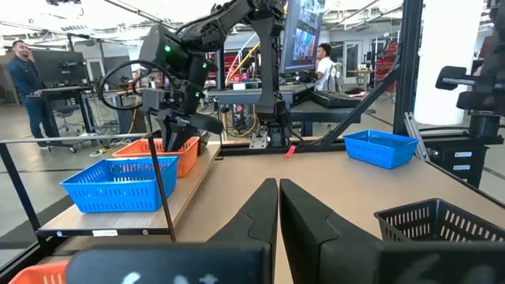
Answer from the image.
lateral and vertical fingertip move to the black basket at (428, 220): right by 0.241 m; down by 0.172 m
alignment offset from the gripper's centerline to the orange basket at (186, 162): left by 0.153 m; down by 0.160 m
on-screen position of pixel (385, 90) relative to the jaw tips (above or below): above
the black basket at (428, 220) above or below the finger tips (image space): below
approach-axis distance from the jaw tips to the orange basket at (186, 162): 0.391 m
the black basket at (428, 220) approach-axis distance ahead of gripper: 0.211 m
